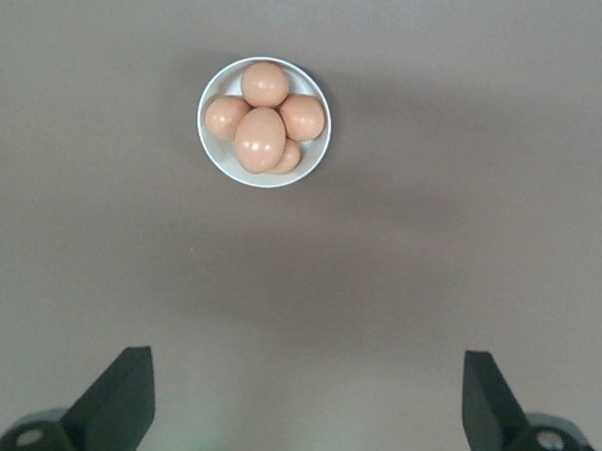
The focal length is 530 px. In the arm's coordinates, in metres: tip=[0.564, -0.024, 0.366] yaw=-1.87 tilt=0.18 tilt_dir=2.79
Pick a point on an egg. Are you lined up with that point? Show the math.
Egg: pixel (260, 135)
Spot straight below the gripper: (336, 123)
Error right in the image ≈ -0.061 m
Error up in the image ≈ 0.005 m (as if seen from straight overhead; perspective puts the point's pixel below the landing spot)
Image right, in the arm's axes = (cos(yaw), sin(yaw)) = (cos(-1.87), sin(-1.87)) = (-0.295, -0.956)
Image up, in the arm's axes = (-sin(yaw), cos(yaw)) = (0.956, -0.295)
Move = error right × image right + error up × image up = -0.061 × (-0.295, -0.956) + 0.005 × (0.956, -0.295) = (0.023, 0.057) m
New position = tip + move = (0.564, -0.024) + (0.023, 0.057) = (0.587, 0.033) m
Length of the move = √(0.023² + 0.057²) = 0.061 m
Lined up (within 0.02 m)? 0.061 ≥ 0.02, so no
